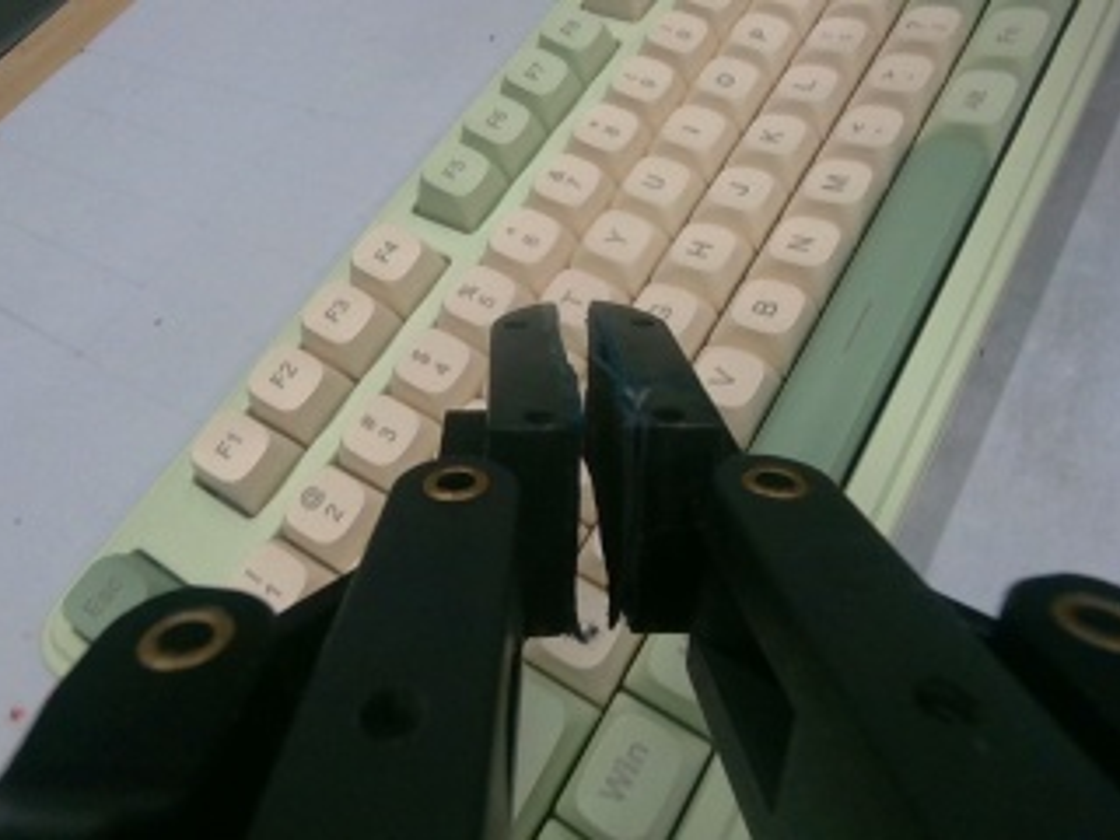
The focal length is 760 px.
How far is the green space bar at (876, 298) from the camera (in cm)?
15.4
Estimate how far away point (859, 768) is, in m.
0.048
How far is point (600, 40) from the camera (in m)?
0.206
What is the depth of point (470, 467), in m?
0.078
